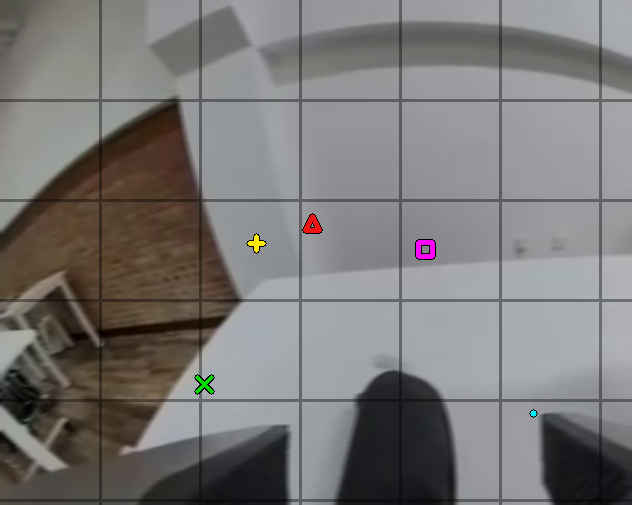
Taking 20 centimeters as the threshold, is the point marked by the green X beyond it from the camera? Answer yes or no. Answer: Yes.
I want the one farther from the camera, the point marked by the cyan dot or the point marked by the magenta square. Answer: point marked by the magenta square
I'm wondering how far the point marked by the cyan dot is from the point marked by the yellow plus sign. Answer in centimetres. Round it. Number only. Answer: 119
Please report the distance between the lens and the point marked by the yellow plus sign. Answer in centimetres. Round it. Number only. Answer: 123
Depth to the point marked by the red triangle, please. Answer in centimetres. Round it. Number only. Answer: 134
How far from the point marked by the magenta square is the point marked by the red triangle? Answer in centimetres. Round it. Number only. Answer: 59
